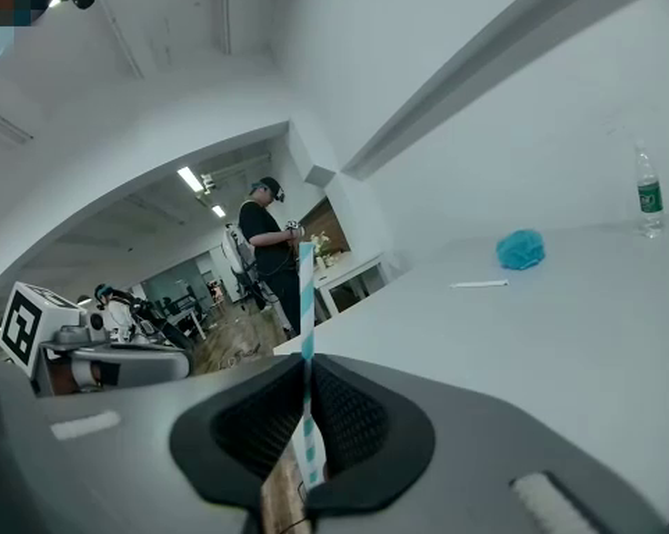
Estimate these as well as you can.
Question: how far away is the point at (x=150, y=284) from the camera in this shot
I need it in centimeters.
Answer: 412.3 centimeters

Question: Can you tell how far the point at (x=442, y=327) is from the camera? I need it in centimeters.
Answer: 46.5 centimeters

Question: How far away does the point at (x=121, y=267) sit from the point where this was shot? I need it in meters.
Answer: 3.921 meters

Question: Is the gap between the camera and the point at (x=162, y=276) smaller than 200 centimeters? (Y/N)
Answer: N

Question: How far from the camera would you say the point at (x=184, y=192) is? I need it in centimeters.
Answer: 405.9 centimeters

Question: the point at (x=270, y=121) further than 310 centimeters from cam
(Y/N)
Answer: N

